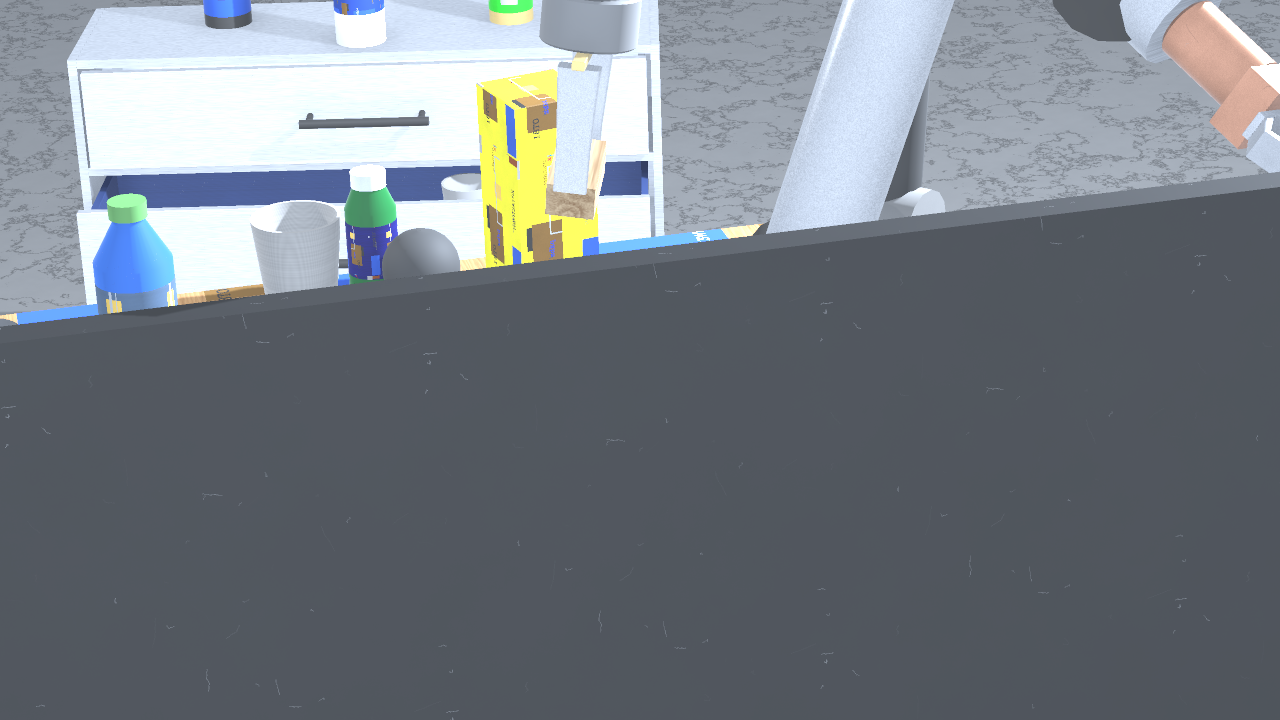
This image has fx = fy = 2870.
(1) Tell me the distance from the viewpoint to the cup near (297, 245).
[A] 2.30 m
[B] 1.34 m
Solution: A
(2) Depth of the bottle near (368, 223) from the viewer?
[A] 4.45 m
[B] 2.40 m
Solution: B
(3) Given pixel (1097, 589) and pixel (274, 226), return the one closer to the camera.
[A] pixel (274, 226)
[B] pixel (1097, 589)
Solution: B
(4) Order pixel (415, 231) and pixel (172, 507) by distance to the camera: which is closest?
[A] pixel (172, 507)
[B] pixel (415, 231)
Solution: A
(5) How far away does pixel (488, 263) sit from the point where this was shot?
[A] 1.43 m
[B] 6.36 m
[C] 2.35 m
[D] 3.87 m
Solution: C
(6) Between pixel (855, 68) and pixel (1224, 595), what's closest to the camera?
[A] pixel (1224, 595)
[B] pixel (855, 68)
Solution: A
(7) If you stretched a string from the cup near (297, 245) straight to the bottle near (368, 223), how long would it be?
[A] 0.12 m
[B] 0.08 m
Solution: A
